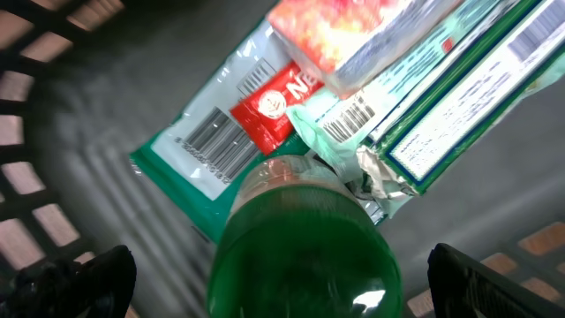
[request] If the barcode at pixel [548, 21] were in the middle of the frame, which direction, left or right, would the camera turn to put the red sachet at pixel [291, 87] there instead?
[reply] left
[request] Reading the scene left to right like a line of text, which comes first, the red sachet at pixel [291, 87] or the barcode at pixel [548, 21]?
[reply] the red sachet
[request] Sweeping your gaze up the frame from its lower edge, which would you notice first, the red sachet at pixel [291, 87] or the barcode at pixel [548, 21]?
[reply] the red sachet
